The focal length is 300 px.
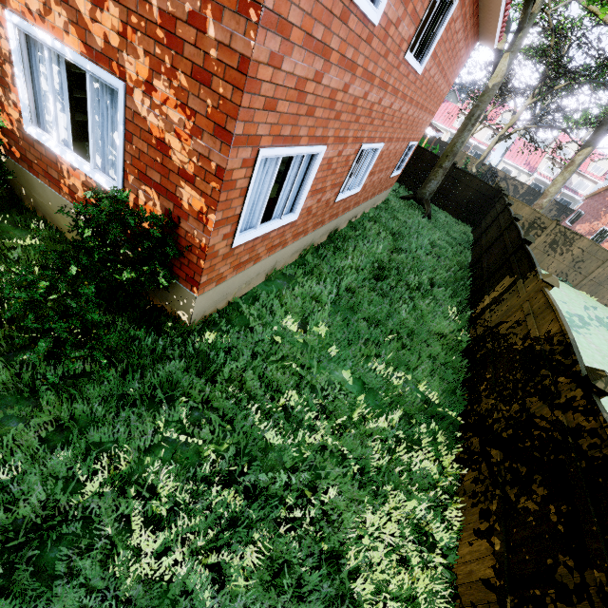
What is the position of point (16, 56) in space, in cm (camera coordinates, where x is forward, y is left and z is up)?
(394, 372, 321)

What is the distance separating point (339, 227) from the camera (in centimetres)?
988

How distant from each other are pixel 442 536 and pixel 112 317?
17.8 ft

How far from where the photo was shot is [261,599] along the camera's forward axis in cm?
277

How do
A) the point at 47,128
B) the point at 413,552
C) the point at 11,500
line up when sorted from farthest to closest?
the point at 47,128
the point at 413,552
the point at 11,500

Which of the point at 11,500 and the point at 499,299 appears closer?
the point at 11,500

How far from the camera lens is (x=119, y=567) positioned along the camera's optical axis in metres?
2.64

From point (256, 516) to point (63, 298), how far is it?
3.81 meters

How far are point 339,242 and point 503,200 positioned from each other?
11137mm

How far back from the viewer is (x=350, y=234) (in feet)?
33.0

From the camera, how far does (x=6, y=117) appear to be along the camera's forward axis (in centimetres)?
462

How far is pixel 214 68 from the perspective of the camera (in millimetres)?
2861

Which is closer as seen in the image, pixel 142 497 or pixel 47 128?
pixel 142 497

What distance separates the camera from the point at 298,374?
5.00m

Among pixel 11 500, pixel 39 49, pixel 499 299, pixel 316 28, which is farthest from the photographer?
pixel 499 299

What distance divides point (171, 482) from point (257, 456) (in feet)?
3.46

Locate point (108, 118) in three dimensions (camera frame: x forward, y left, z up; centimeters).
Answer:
(389, 250, 237)

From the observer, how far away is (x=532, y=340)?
5172 millimetres

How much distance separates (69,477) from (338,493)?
9.73 ft

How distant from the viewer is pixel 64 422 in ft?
10.9

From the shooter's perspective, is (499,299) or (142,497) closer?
(142,497)

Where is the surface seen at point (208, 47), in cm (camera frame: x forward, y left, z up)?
(280, 88, 237)

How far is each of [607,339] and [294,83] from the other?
16.4m
